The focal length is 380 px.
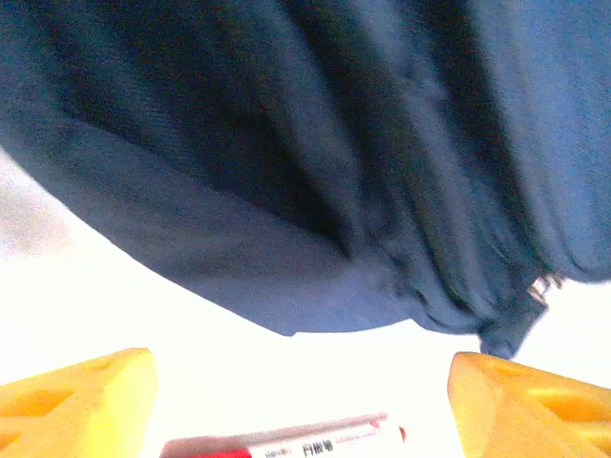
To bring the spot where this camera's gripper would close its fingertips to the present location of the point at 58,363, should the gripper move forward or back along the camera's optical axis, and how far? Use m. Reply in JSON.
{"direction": "forward", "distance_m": 0.026}

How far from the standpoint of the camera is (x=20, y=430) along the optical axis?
59 millimetres

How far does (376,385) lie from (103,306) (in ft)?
0.520

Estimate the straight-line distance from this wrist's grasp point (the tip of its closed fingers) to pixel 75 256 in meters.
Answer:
0.078

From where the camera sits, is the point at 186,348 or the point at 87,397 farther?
the point at 186,348

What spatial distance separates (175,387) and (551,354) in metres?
0.372

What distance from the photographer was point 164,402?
0.144m

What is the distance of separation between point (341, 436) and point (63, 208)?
0.562 ft

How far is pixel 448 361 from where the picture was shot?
0.257m

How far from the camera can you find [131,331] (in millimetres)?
131

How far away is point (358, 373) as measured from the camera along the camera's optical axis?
20.5 cm

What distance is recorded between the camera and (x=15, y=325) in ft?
0.364

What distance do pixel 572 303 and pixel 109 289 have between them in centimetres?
41.3

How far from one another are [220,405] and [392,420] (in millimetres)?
121

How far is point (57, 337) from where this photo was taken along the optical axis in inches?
4.64

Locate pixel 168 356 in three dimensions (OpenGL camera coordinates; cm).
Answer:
(-4.9, -4.7, -14.1)

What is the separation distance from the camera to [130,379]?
82 mm

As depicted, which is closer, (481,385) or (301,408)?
(481,385)

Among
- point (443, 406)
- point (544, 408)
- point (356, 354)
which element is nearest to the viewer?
point (544, 408)

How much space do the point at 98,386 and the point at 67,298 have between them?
58 mm

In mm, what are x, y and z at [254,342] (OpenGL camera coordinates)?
(-19, -47, -161)

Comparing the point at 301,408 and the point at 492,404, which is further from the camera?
the point at 301,408

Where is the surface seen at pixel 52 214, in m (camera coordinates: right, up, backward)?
(-0.073, 0.005, -0.109)

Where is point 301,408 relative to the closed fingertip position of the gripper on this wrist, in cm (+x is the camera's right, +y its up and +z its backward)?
(0.0, -5.4, -9.3)

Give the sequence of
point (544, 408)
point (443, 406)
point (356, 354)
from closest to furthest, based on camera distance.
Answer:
point (544, 408) → point (356, 354) → point (443, 406)

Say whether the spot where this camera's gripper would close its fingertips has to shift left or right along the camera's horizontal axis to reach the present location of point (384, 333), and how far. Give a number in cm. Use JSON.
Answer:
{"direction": "right", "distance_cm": 4.7}

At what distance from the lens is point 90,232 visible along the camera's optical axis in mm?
116
